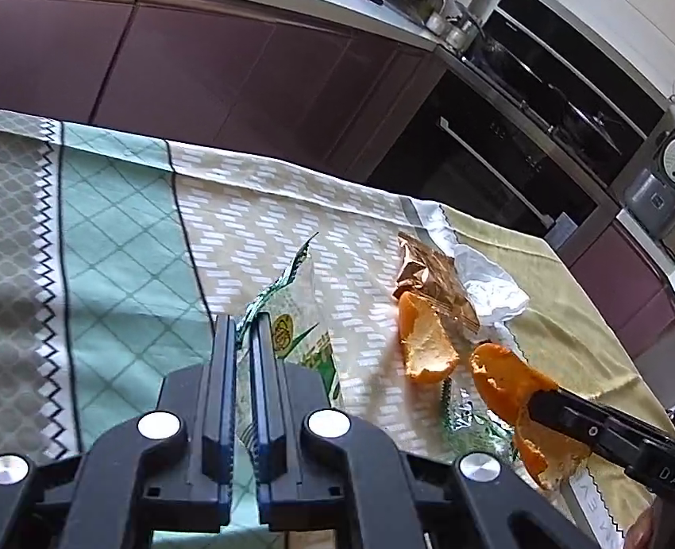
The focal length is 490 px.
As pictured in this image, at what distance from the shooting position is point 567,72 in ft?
5.94

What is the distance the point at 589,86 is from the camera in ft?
5.86

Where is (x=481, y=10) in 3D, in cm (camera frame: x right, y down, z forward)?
(70.8, -114.5, 192.7)

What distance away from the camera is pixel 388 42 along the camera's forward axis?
1.29 metres

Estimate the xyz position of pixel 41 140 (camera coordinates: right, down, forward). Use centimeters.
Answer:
(-18.7, -8.3, 26.2)

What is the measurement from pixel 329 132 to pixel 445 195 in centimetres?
58.4

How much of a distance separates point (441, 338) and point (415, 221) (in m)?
0.20

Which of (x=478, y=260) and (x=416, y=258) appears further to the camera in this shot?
(x=478, y=260)

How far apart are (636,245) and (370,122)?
1088 mm

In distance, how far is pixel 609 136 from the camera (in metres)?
1.71

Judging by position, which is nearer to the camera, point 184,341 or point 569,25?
point 184,341

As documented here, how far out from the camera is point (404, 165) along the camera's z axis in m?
1.85

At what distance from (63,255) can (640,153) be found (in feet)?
7.13

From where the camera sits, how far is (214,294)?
283mm

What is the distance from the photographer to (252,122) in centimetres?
100.8

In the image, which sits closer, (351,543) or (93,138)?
(351,543)

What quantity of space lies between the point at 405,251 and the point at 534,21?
1918mm

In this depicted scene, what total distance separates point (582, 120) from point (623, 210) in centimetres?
36.7

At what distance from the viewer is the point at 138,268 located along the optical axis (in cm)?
25.9

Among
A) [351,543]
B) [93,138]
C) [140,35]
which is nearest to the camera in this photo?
[351,543]

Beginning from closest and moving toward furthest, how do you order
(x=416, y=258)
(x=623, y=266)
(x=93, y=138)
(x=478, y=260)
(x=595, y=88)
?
(x=93, y=138)
(x=416, y=258)
(x=478, y=260)
(x=623, y=266)
(x=595, y=88)

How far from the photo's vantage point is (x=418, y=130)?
5.832 ft

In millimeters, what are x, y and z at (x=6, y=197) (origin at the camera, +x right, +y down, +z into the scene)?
(-182, -39, 224)
